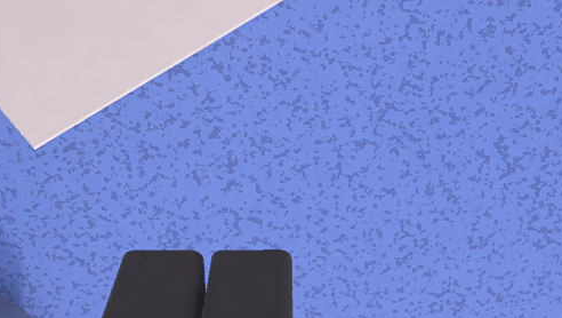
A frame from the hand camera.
Q: Depth estimate for the point at 165,106, please. No need to be exact.
A: 0.19 m.
Q: Next: the point at 476,199 or the point at 338,4, which is closer to the camera?
A: The point at 338,4.
Q: What's the distance from my viewpoint to the point at 380,68? No need to be exact.
A: 0.18 m.
Q: Give me the range from the camera to the point at 423,183. No need to be exact.
A: 0.20 m.
Q: At what distance from the camera does the point at 473,57 appear? No need to be exact.
A: 0.18 m.
Q: Estimate the distance that separates the point at 338,4 and the point at 380,68. No need to be exact.
A: 0.02 m.
